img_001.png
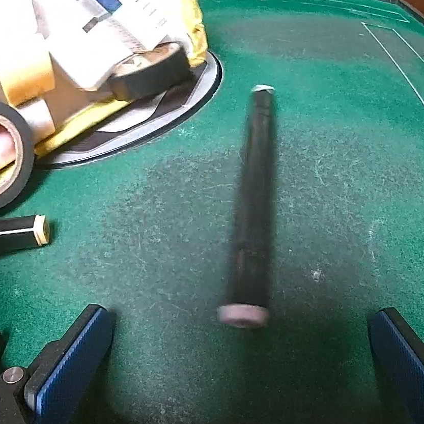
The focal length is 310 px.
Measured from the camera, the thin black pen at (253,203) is 147 mm away.
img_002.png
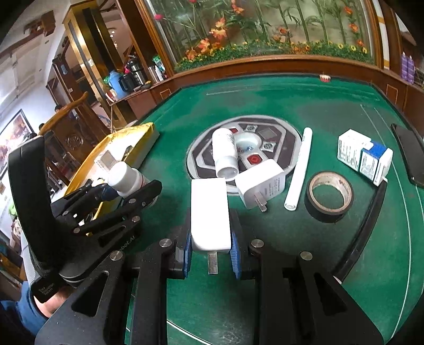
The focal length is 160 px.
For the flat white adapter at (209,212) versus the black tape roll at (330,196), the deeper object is the black tape roll.
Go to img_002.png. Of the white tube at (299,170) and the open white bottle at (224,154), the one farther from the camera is the open white bottle.
